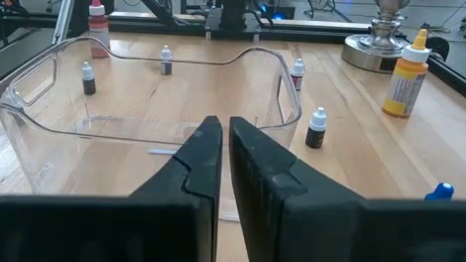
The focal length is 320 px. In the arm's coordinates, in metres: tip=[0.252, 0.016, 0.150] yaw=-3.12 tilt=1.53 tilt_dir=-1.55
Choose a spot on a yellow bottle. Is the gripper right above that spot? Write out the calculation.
Yellow bottle: pixel (410, 70)
Going straight down, the gripper lands: below the image
Error right in the image ~ 0.271 m
Error up in the image ~ 0.291 m
Image right, in the arm's axes = (cos(yaw), sin(yaw)) = (cos(-3.12), sin(-3.12)) = (-1.000, -0.022)
Image up, in the arm's axes = (-sin(yaw), cos(yaw)) = (0.022, -1.000)
Move = error right * image right + error up * image up = 0.271 * (-1.000, -0.022) + 0.291 * (0.022, -1.000) = (-0.265, -0.297) m
Goal = tip + move = (0.252, 0.016) + (-0.265, -0.297) = (-0.013, -0.281) m
Length of the move = sqrt((-0.265)**2 + (-0.297)**2) = 0.398 m
Lined up (within 0.02 m)? 0.398 >= 0.02, so no
